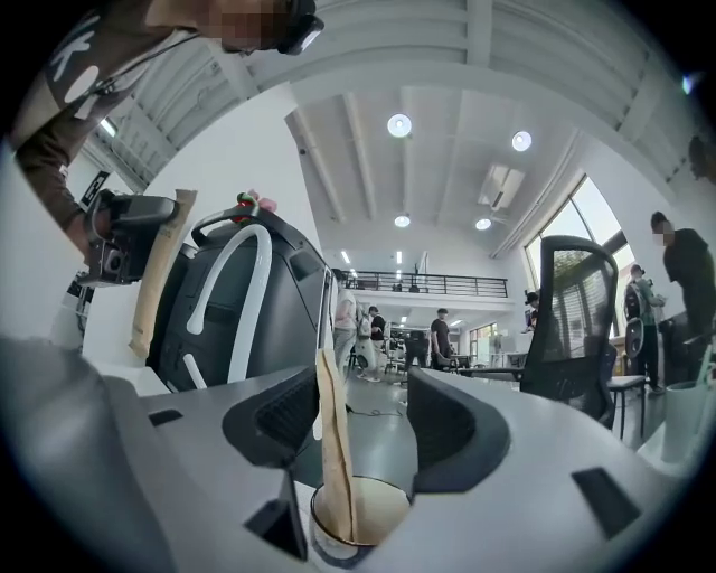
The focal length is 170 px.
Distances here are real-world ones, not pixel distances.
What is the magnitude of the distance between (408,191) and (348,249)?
3800 mm

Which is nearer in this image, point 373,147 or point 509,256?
point 373,147

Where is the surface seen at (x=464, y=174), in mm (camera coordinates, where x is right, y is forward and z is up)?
(3437, 4374, 3599)

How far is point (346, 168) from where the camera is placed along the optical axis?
536.0 centimetres

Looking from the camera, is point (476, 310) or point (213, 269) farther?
point (476, 310)

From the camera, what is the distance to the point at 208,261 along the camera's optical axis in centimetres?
46.4

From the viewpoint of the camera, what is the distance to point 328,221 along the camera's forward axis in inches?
327.72

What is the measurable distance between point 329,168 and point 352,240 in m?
3.427

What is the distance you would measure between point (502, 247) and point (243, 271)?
7.809 meters

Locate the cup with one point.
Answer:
(360, 518)

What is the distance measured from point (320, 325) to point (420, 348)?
10.163ft

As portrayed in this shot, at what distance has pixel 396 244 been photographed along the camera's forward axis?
24.438 feet

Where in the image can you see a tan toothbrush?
[333, 442]

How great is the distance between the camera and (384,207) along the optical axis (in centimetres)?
683.2

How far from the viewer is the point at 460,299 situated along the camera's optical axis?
5.664 metres

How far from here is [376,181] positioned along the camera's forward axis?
225.04 inches

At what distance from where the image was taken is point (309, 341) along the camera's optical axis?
58.6 cm

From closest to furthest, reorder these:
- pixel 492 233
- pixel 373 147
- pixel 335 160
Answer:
1. pixel 373 147
2. pixel 335 160
3. pixel 492 233

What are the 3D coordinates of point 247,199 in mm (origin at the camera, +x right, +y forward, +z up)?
(-386, 494, 298)
